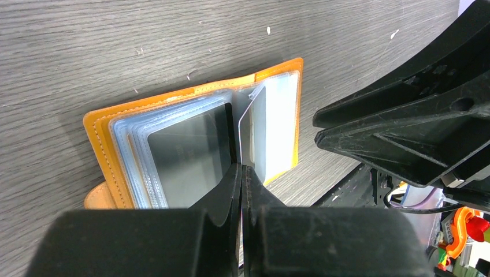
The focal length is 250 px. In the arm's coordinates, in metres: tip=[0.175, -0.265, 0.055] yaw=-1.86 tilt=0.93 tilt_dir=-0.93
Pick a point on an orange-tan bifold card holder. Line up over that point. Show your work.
Orange-tan bifold card holder: at (169, 138)
Spot straight below the gripper: (219, 162)
Offset right in the image ≈ -0.035 m
Offset up in the image ≈ 0.020 m
Image right, in the arm's axes = (cos(yaw), sin(yaw)) = (cos(-1.86), sin(-1.86)) = (-0.285, -0.958)
Image up, in the arm's axes = (-sin(yaw), cos(yaw)) = (0.958, -0.285)
Move = offset right × image right + offset up × image up = -0.035 × (-0.285, -0.958) + 0.020 × (0.958, -0.285) = (0.029, 0.028) m
Target = tip + move = (0.175, -0.265) + (0.029, 0.028) = (0.204, -0.237) m
Distance to move = √(0.029² + 0.028²) = 0.040 m
Lined up to begin with (within 0.02 m)? 0.040 ≥ 0.02, so no
